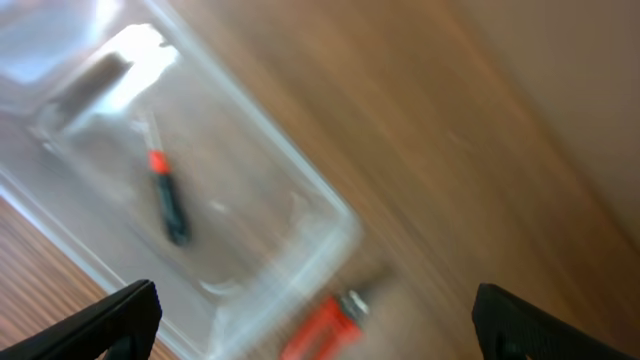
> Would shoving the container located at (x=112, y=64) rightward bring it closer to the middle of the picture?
yes
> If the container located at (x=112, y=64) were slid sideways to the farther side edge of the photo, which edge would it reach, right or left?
right
